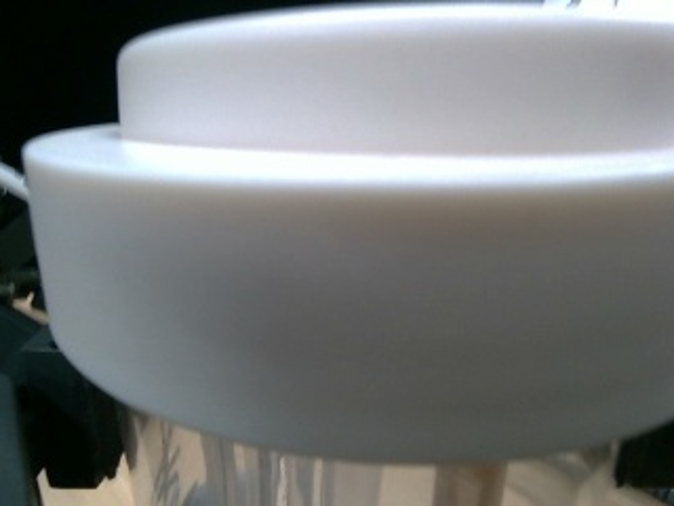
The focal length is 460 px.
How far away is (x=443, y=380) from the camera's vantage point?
0.05 m

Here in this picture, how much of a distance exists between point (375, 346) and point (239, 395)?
1.8cm

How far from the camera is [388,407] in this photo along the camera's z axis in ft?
0.18

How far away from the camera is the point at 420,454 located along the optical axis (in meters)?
0.06

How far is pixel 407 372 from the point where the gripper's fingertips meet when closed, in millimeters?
61

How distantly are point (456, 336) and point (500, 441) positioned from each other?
0.02 m

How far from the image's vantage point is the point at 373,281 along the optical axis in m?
0.05

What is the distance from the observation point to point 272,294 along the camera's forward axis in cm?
5.0

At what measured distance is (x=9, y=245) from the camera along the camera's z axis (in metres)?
0.21

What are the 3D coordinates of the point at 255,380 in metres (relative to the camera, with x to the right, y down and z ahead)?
(-0.010, 0.015, 0.054)

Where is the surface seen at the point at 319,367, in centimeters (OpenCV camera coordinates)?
(-0.2, 1.3, 5.3)

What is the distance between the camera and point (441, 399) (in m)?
0.05

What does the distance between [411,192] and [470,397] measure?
2.5cm

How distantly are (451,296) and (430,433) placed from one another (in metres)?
0.02

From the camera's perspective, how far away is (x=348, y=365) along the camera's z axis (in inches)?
2.06

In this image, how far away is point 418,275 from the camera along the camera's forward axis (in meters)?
0.05

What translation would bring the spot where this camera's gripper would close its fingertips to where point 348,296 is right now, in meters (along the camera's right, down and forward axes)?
(0.000, -0.002, -0.063)

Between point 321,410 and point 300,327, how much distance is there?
1.1 cm

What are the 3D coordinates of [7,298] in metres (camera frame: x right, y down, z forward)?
(-0.160, 0.022, 0.210)
